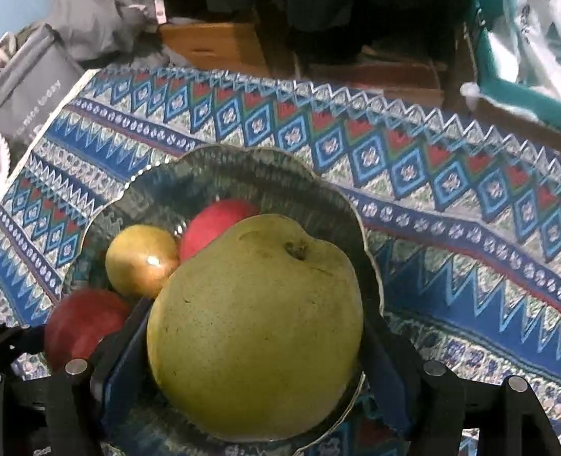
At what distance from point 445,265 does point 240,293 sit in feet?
0.54

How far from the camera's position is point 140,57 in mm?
696

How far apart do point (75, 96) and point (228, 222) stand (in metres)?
0.40

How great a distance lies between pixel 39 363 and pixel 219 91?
340 mm

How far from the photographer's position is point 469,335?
167mm

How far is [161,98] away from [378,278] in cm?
30.4

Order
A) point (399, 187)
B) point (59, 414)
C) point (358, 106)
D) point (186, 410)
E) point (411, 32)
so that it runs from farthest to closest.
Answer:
point (411, 32) > point (358, 106) > point (399, 187) > point (186, 410) > point (59, 414)

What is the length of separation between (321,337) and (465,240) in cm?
16.0

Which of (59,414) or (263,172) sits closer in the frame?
(59,414)

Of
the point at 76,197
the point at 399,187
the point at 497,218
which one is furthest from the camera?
the point at 76,197

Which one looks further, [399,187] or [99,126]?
[99,126]

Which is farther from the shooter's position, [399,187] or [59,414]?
[399,187]

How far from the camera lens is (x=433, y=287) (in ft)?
0.62

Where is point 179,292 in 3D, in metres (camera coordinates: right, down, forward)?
(-0.028, 0.019, 0.086)

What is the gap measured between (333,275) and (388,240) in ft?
0.47

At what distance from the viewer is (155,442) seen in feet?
0.61

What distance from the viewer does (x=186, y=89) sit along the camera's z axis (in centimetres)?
31.7

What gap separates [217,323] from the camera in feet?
0.25

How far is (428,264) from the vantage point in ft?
0.65

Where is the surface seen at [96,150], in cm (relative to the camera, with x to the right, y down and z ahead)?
(-23.0, -9.8, 34.2)

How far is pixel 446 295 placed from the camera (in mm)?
182

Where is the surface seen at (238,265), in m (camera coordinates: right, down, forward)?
(-0.011, 0.010, 0.082)

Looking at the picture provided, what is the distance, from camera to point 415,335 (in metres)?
0.18
